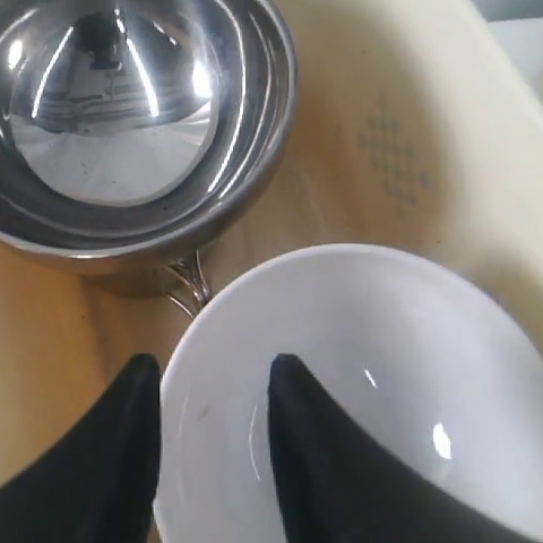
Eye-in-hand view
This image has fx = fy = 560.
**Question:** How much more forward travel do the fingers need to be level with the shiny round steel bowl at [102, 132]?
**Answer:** About 9.7 centimetres.

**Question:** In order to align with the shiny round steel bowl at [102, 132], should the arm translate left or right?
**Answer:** Left.

